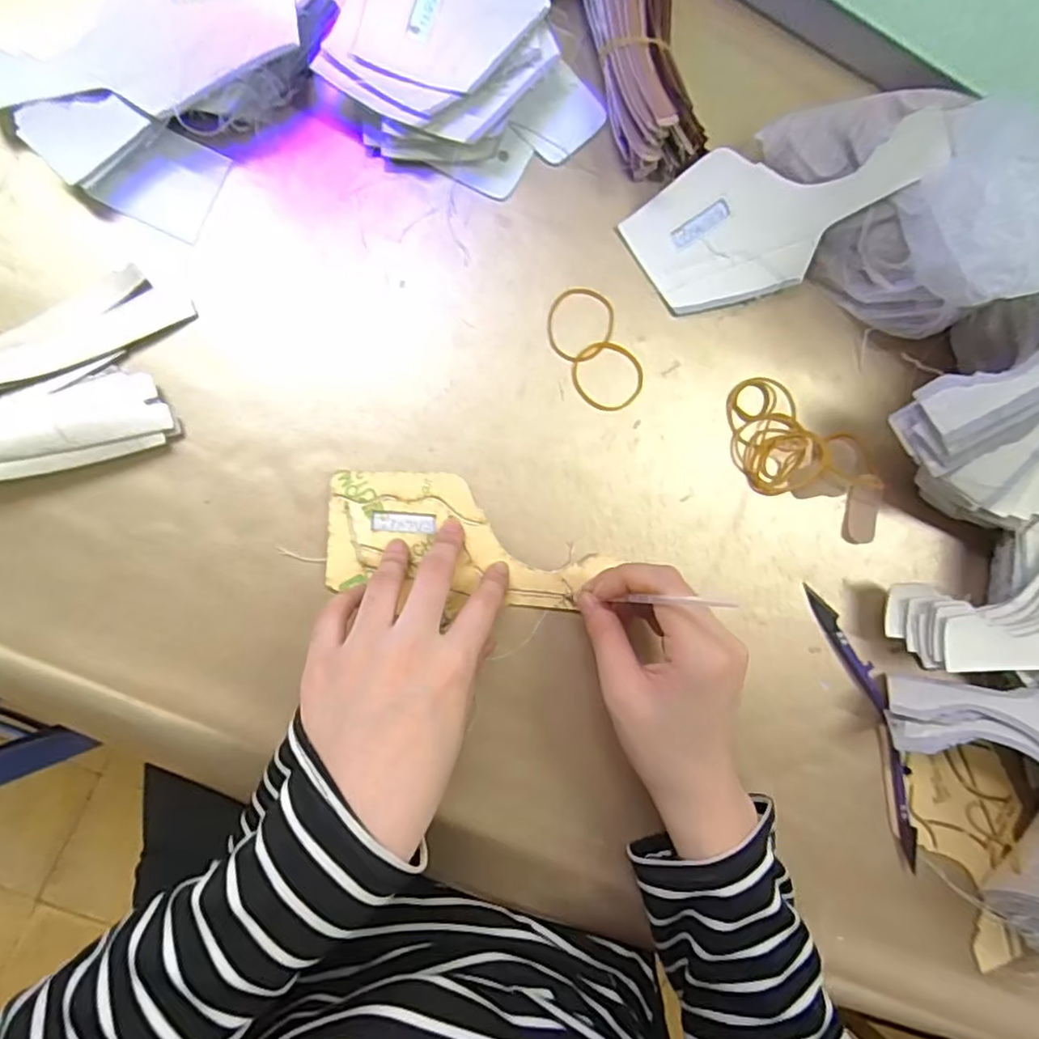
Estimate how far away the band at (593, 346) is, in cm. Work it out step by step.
Opposite edges: (578, 287), (578, 365)
True size ≈ 4.6 cm
Size in pixels = 365 − 287 = 78 px
Focal length ≈ 640 px
Depth = focal length × true size ÷ size in pixels = 640 × 4.6 ÷ 78 = 37.7 cm
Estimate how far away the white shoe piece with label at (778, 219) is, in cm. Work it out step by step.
Opposite edges: (623, 243), (948, 154)
True size ≈ 19.7 cm
Size in pixels = √((948 − 623)² + (243 − 154)²) = 337 px
Depth = focal length × true size ÷ size in pixels = 640 × 19.7 ÷ 337 = 37.4 cm
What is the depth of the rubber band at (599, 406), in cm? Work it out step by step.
Opposite edges: (570, 376), (643, 376)
True size ≈ 4.3 cm
Size in pixels = 643 − 570 = 73 px
Depth = focal length × true size ÷ size in pixels = 640 × 4.3 ÷ 73 = 37.7 cm
